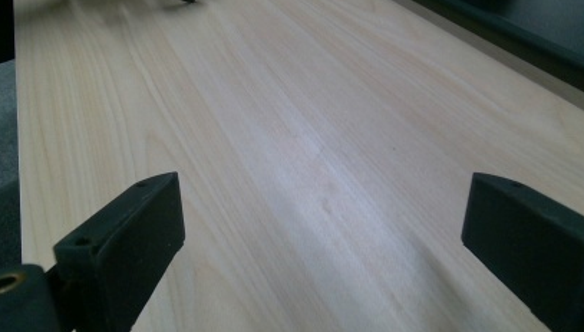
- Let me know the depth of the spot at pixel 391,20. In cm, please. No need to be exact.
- approximately 20 centimetres
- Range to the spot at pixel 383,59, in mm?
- approximately 183 millimetres
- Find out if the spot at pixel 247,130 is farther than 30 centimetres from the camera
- nope
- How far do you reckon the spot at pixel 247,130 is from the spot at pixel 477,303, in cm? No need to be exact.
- approximately 13 centimetres
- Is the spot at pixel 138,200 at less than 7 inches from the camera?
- yep
